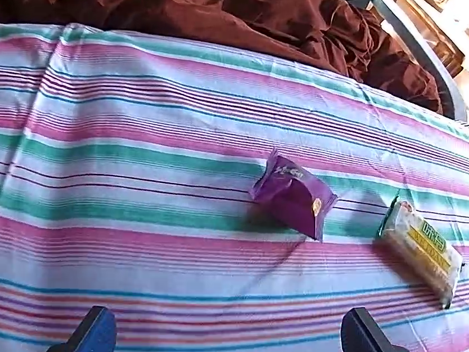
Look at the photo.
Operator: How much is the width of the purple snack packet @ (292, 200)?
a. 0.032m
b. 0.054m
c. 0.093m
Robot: b. 0.054m
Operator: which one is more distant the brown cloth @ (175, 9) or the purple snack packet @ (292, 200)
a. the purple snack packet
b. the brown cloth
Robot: b. the brown cloth
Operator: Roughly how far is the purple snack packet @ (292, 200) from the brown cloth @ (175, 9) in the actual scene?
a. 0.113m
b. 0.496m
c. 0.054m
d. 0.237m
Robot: d. 0.237m
